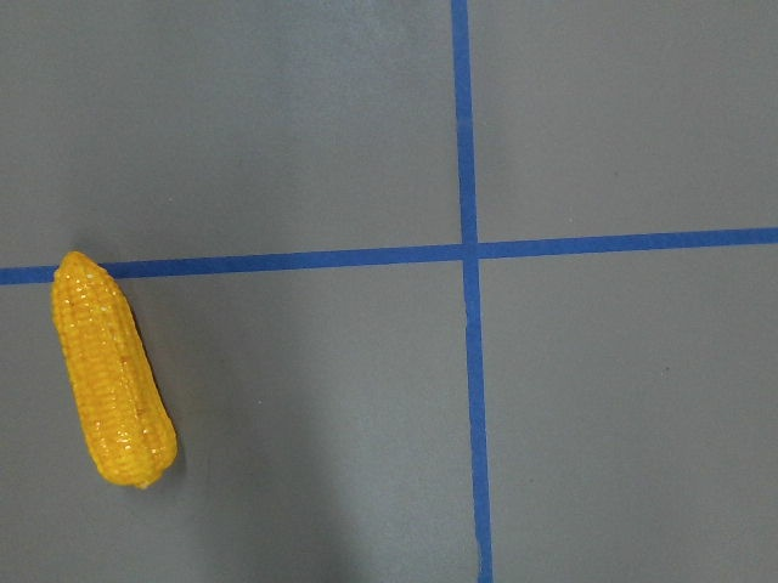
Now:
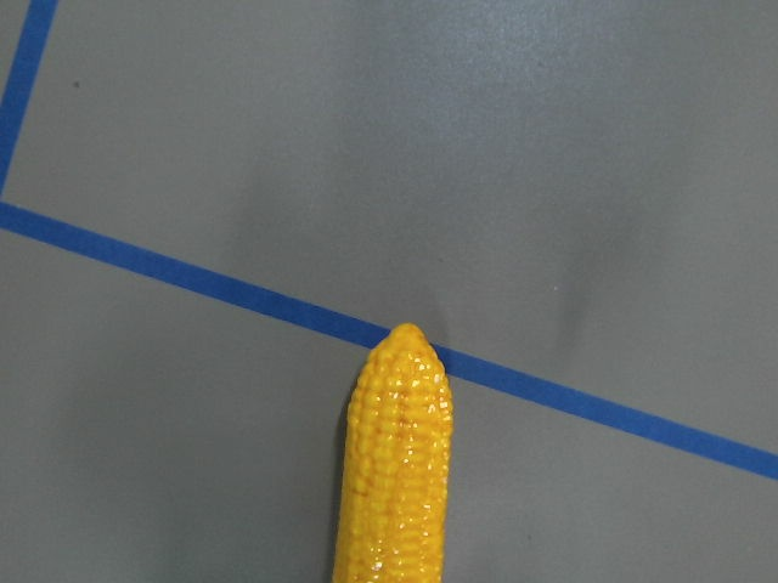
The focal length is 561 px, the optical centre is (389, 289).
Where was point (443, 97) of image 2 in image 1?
[56, 112]
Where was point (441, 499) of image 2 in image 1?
[116, 342]
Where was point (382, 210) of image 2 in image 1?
[46, 193]
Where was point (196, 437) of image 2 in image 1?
out of view
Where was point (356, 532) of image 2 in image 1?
[73, 380]
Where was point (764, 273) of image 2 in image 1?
[294, 143]
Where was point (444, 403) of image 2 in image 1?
[101, 287]
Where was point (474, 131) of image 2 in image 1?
[83, 125]
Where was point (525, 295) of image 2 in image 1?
[154, 211]
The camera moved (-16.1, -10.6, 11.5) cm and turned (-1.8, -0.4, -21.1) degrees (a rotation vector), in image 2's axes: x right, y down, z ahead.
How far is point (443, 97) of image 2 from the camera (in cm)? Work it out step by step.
Same point in image 1: (56, 112)
Lens distortion: small
With the camera's turn undone = (56, 112) rotated by (1.8, 0.4, 21.1) degrees = (147, -15)
Parallax in x = 147 - 443 = -296 px
Pixels from centre = 147 - 389 = -242 px
Depth = (focal length * move right - pixels from centre * move ahead) / parallax = (561 * (-16.1) - (-242) * 11.5) / (-296) = (-9032.1 - (-2783)) / (-296) = -6249.1 / (-296) = 21.1 cm
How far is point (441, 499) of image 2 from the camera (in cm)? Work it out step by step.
Same point in image 1: (116, 342)
Lens distortion: small
With the camera's turn undone = (116, 342) rotated by (1.8, 0.4, 21.1) degrees = (123, 224)
Parallax in x = 123 - 441 = -318 px
Pixels from centre = 123 - 389 = -266 px
Depth = (focal length * move right - pixels from centre * move ahead) / parallax = (561 * (-16.1) - (-266) * 11.5) / (-318) = (-9032.1 - (-3059)) / (-318) = -5973.1 / (-318) = 18.8 cm
